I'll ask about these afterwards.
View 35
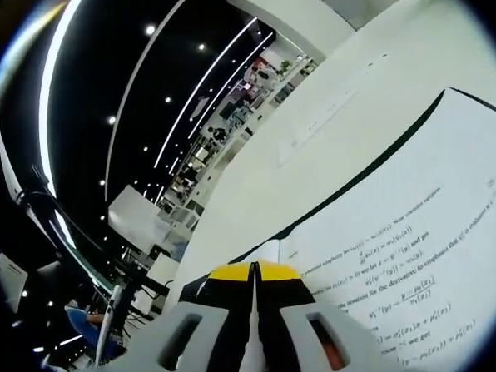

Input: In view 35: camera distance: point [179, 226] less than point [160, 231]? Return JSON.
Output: {"value": true}
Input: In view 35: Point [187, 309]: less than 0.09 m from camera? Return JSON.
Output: {"value": true}
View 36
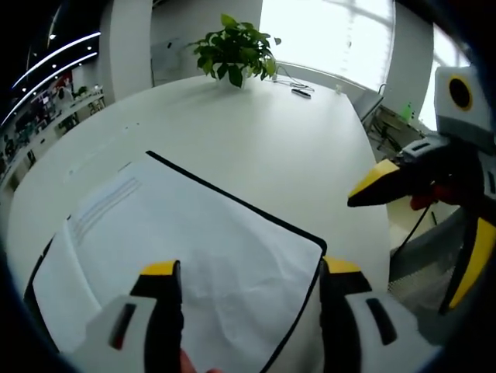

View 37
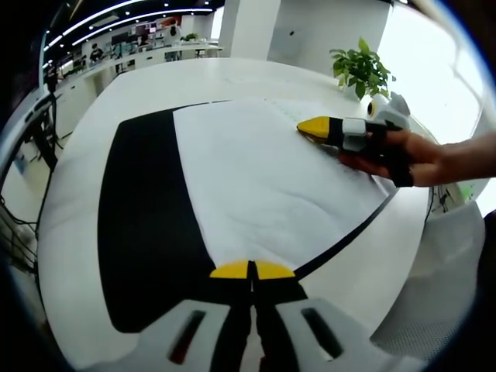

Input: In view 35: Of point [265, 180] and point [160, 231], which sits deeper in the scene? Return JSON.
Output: {"value": "point [160, 231]"}
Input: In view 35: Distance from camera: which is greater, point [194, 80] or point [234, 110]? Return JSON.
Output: {"value": "point [234, 110]"}
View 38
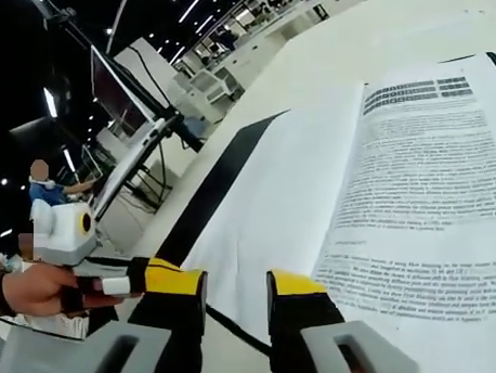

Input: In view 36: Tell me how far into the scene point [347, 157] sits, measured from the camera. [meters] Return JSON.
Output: {"value_m": 0.30}
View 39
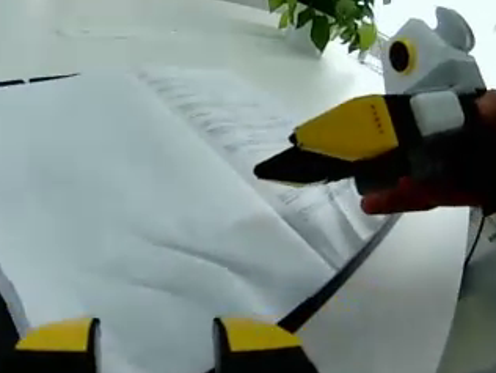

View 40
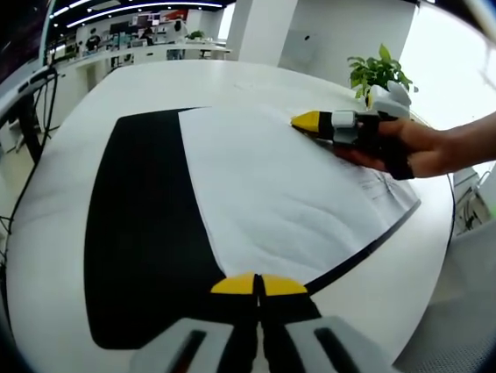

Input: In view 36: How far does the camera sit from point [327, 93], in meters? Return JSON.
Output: {"value_m": 0.95}
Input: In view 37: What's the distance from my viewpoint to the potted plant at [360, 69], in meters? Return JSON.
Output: {"value_m": 0.53}
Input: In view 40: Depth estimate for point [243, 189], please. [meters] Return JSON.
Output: {"value_m": 0.18}
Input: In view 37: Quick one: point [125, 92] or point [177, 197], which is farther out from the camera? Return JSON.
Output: {"value": "point [125, 92]"}
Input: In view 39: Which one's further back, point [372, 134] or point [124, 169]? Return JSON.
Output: {"value": "point [124, 169]"}
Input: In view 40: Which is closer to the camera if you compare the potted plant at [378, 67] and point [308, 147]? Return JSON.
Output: {"value": "point [308, 147]"}
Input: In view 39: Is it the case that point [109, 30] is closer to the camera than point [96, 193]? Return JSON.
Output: {"value": false}
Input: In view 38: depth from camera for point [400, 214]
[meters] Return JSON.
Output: {"value_m": 0.13}
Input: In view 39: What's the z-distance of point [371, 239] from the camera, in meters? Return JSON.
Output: {"value_m": 0.28}
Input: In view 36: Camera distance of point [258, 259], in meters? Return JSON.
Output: {"value_m": 0.13}
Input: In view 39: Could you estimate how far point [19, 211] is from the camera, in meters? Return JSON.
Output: {"value_m": 0.16}
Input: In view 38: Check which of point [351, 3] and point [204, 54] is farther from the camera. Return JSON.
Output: {"value": "point [204, 54]"}
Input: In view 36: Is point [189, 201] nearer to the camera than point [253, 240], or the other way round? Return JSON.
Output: {"value": "point [253, 240]"}
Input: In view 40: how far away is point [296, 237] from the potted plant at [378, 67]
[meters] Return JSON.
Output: {"value_m": 0.98}
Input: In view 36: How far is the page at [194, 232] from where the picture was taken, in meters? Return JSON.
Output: {"value_m": 0.15}
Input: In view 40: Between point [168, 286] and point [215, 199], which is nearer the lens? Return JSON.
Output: {"value": "point [168, 286]"}
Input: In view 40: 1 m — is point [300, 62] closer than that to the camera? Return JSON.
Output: {"value": false}
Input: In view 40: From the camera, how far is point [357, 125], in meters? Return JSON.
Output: {"value_m": 0.20}
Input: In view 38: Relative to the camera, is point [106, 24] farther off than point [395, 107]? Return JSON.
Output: {"value": true}
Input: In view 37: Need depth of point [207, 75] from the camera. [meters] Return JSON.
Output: {"value_m": 0.43}
